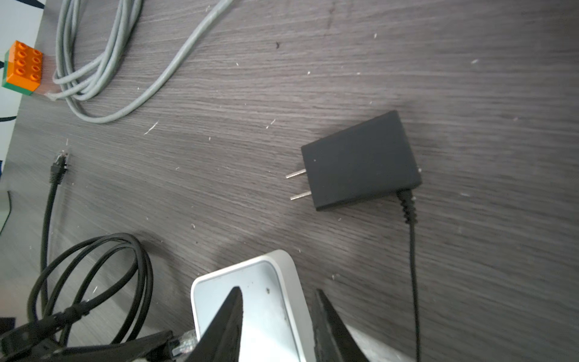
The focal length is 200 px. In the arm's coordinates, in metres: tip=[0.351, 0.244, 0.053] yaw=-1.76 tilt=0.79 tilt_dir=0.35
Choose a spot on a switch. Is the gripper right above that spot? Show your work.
Switch: at (266, 282)
Spot straight below the gripper: (290, 288)
Error right in the picture: about -0.014 m
Error up in the picture: about 0.001 m
Picture right, in the arm's axes = (cos(yaw), sin(yaw)) = (cos(-1.76), sin(-1.76)) = (-0.188, -0.982)
Picture up, in the arm's axes = (-sin(yaw), cos(yaw)) = (0.982, -0.188)
Move = error right * picture right + error up * picture up = -0.014 * (-0.188, -0.982) + 0.001 * (0.982, -0.188) = (0.004, 0.014) m
Goal = tip + move = (0.351, 0.244) + (0.004, 0.014) = (0.355, 0.258) m
Length of the move = sqrt(0.004^2 + 0.014^2) = 0.015 m
Lined up (within 0.02 m)? 0.015 < 0.02, so yes
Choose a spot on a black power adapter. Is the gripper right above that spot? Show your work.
Black power adapter: at (361, 160)
Spot straight below the gripper: (290, 288)
Error right in the picture: about 0.040 m
Error up in the picture: about 0.060 m
Picture right, in the arm's axes = (cos(yaw), sin(yaw)) = (cos(-1.76), sin(-1.76)) = (-0.188, -0.982)
Picture up, in the arm's axes = (-sin(yaw), cos(yaw)) = (0.982, -0.188)
Move = error right * picture right + error up * picture up = 0.040 * (-0.188, -0.982) + 0.060 * (0.982, -0.188) = (0.051, -0.051) m
Goal = tip + move = (0.351, 0.244) + (0.051, -0.051) = (0.402, 0.193) m
Length of the move = sqrt(0.051^2 + (-0.051)^2) = 0.072 m
Lined up (within 0.02 m)? 0.072 >= 0.02, so no
